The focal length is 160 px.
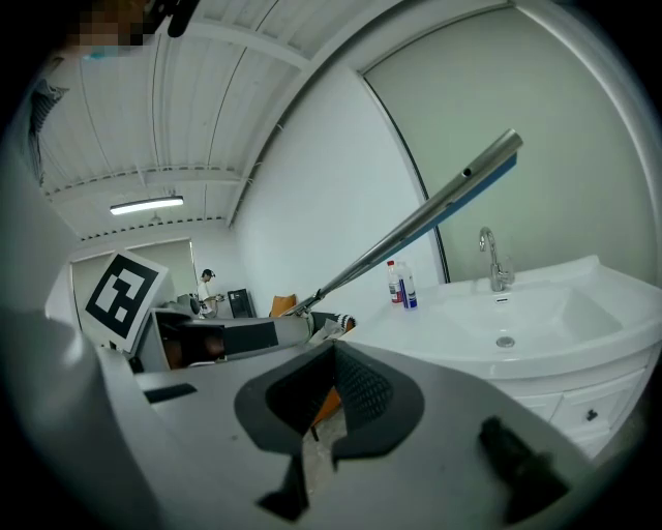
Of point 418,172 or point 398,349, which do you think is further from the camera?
point 418,172

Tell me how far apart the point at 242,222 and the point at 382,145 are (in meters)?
3.008

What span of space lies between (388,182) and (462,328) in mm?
783

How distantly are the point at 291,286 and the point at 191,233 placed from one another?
3380 mm

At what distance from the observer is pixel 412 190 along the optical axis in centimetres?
71.2

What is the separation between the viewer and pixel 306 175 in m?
1.271

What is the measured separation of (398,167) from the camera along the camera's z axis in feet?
2.398

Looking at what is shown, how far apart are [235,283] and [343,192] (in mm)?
3508

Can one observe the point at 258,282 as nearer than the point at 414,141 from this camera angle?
No

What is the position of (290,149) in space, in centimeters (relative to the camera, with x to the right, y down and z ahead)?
(-45.3, -121.4, 139.5)

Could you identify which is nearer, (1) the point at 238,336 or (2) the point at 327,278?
(1) the point at 238,336

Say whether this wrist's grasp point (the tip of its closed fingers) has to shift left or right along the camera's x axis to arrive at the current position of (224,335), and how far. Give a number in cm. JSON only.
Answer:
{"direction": "left", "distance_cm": 7.2}

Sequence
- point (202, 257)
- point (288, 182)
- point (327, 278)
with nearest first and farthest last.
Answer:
point (327, 278) → point (288, 182) → point (202, 257)

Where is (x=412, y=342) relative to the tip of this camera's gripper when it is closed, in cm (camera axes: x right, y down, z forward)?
(23.5, 17.1, 28.9)

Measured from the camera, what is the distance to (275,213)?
1787mm

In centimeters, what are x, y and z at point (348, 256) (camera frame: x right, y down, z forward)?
(10.6, -6.0, 109.9)

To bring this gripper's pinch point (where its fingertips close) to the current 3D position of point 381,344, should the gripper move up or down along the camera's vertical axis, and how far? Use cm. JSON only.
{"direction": "down", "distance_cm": 18.6}

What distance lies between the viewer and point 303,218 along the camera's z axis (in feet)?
4.575

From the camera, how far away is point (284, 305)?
1.666m

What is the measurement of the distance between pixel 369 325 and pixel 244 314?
3216 mm

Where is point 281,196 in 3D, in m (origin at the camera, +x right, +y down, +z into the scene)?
(-0.576, -0.771, 1.625)

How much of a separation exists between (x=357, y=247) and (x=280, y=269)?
3.974 ft

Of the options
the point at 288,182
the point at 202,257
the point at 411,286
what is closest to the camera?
the point at 411,286

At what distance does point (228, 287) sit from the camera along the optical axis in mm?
3264

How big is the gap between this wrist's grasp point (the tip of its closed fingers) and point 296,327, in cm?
3.6

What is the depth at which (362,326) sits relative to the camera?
1.978ft

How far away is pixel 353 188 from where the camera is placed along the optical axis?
96.5 centimetres
